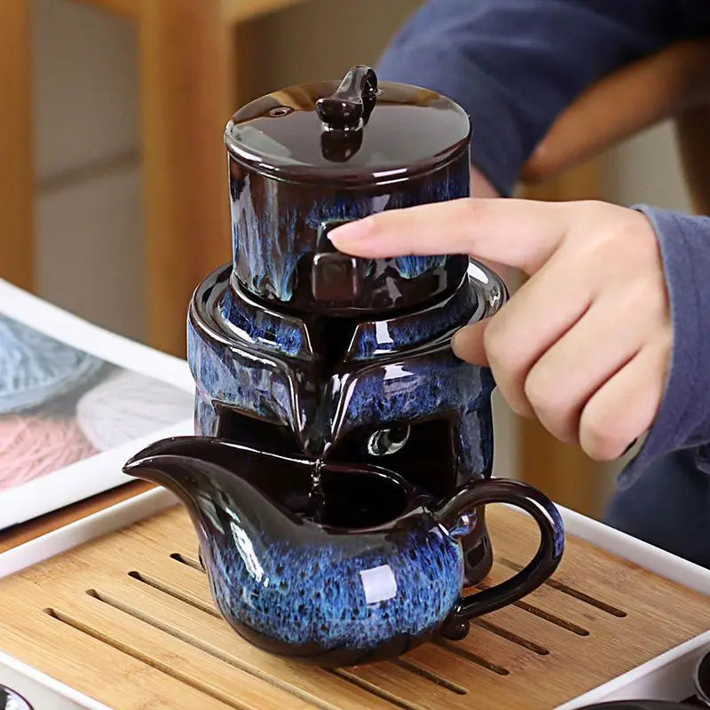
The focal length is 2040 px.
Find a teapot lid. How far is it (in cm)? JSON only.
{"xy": [349, 130], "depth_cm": 69.1}
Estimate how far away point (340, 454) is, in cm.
71.0
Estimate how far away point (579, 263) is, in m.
0.681
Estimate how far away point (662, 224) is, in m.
0.691
